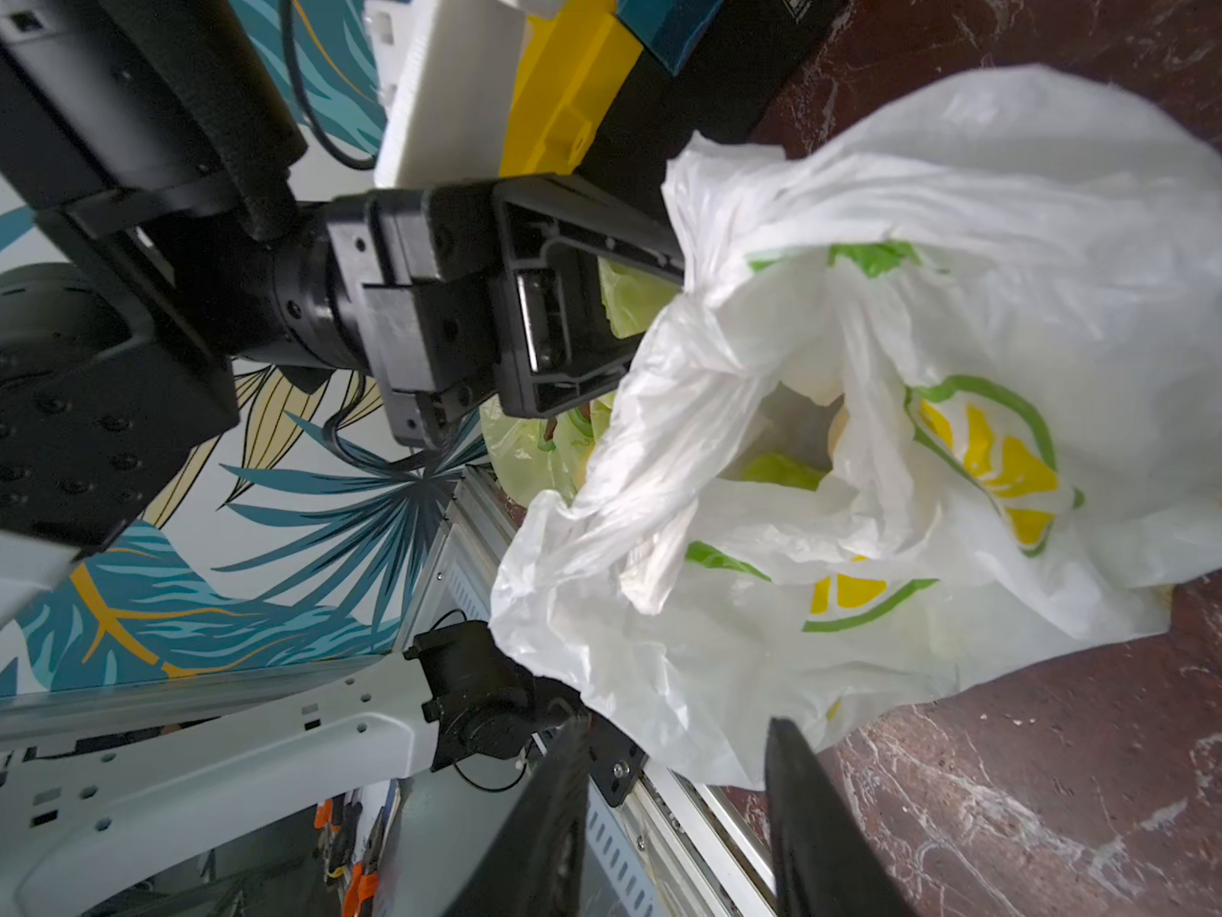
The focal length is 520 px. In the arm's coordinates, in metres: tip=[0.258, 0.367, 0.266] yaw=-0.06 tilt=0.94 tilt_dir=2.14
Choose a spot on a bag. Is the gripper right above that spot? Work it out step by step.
Bag: at (1018, 272)
Where the gripper would land: (961, 646)
Error right in the picture ~ 0.063 m
Error up in the picture ~ 0.073 m
Picture right, in the arm's axes = (cos(yaw), sin(yaw)) = (cos(-0.06), sin(-0.06)) = (0.998, -0.060)
Picture up, in the arm's axes = (-sin(yaw), cos(yaw)) = (0.060, 0.998)
Move = error right * picture right + error up * picture up = 0.063 * (0.998, -0.060) + 0.073 * (0.060, 0.998) = (0.067, 0.069) m
Goal = tip + move = (0.258, 0.367) + (0.067, 0.069) = (0.325, 0.436) m
Length of the move = sqrt(0.067**2 + 0.069**2) = 0.096 m
Lined up (within 0.02 m)? 0.096 >= 0.02, so no
